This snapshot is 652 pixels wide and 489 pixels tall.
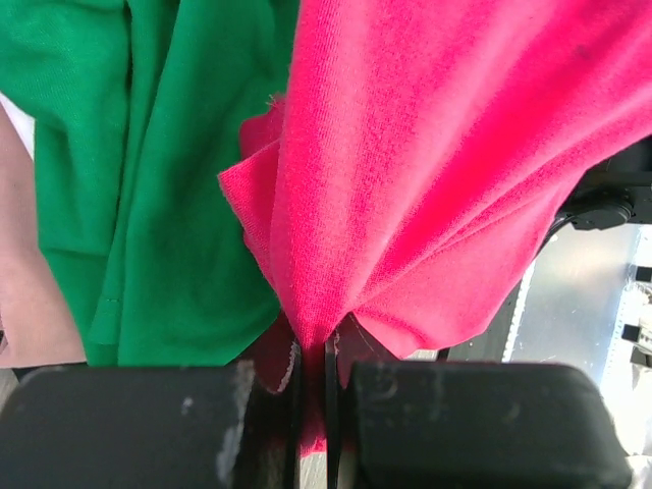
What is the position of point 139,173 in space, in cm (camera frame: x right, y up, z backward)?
(-6.3, 2.5, -13.4)

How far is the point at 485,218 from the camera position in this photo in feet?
0.45

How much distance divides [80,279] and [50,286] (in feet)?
0.07

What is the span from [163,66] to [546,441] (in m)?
0.15

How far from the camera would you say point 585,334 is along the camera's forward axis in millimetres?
640

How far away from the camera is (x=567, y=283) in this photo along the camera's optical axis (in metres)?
0.58

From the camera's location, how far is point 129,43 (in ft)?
0.46

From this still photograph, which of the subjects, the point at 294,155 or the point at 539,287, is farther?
the point at 539,287

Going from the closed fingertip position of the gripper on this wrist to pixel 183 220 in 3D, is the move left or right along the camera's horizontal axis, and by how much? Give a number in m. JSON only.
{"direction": "left", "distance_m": 0.050}

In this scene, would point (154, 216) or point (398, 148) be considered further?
point (154, 216)

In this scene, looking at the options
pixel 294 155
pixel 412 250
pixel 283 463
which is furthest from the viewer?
pixel 412 250

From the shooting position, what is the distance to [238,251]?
0.17m

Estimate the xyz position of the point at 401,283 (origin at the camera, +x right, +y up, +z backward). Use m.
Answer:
(0.028, -0.014, -0.149)

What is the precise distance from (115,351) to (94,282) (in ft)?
0.10

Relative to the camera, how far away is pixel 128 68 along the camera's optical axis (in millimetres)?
139

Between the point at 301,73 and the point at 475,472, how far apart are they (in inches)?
3.85

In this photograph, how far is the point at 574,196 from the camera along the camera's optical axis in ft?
1.29

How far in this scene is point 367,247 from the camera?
11.4 centimetres

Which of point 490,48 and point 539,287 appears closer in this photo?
point 490,48

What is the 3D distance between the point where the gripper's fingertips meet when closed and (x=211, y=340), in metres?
0.05

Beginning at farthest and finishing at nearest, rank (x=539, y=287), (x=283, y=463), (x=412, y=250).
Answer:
(x=539, y=287) → (x=412, y=250) → (x=283, y=463)

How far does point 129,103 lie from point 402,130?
0.10 metres

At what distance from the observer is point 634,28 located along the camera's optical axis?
130mm

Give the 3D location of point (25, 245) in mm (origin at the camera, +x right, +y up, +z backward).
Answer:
(-116, 1, -152)

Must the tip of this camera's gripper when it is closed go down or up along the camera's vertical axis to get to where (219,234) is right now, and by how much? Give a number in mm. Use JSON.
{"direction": "up", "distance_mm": 23}

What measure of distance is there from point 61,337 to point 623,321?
0.88m

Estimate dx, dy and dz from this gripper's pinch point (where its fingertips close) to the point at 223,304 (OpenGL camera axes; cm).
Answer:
(-4.0, -0.6, -1.9)
